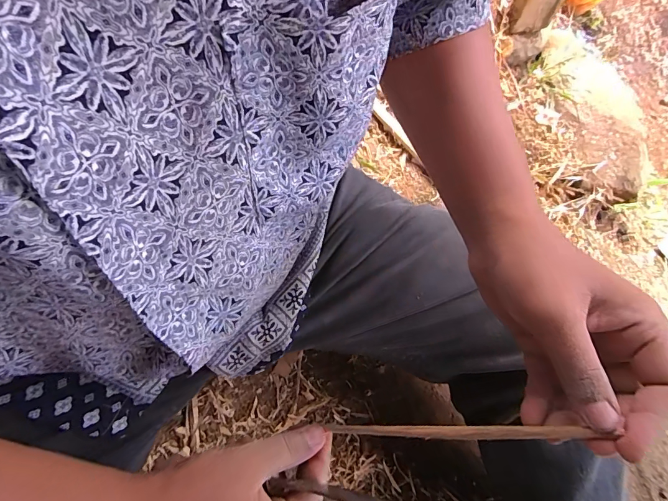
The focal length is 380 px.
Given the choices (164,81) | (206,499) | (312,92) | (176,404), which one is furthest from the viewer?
(176,404)

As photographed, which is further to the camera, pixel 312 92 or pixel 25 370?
pixel 25 370

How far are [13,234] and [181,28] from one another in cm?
10.8

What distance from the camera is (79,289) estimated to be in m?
0.191

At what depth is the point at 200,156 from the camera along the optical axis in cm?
19.5

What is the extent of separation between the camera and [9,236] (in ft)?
0.505

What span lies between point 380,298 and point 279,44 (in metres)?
0.259

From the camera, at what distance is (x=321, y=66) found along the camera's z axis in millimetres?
186

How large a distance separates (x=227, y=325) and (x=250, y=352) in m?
0.081

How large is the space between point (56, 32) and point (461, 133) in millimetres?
228

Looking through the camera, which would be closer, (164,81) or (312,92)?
(164,81)

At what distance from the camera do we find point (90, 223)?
171mm

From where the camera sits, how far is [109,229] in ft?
0.590

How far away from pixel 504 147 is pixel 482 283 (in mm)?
93

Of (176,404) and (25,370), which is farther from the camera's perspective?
(176,404)

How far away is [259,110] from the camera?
0.651 ft

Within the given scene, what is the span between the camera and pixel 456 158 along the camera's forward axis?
267 mm

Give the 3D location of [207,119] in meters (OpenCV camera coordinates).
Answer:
(-0.061, -0.064, 0.185)

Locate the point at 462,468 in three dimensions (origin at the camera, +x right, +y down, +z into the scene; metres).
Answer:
(0.177, 0.302, 0.526)

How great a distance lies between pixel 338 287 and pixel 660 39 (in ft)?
7.372

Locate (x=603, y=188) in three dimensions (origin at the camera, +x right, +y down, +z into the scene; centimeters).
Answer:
(55.0, -12.8, 77.9)

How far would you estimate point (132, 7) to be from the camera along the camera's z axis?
0.142 m

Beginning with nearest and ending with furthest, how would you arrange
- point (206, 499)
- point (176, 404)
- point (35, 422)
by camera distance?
point (206, 499) → point (35, 422) → point (176, 404)
